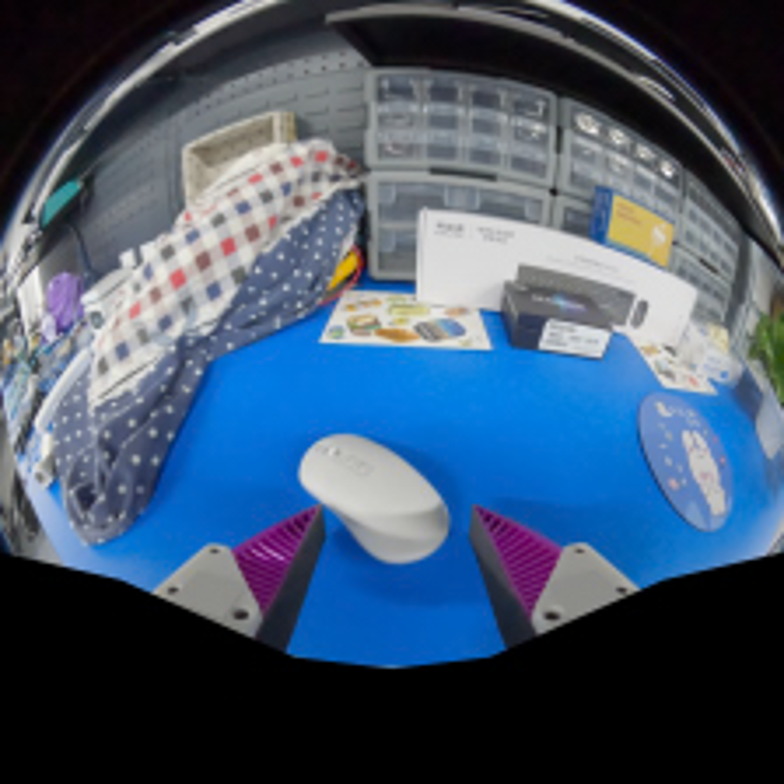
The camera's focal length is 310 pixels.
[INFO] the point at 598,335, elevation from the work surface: 3.9 cm
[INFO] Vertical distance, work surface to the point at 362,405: 0.0 cm
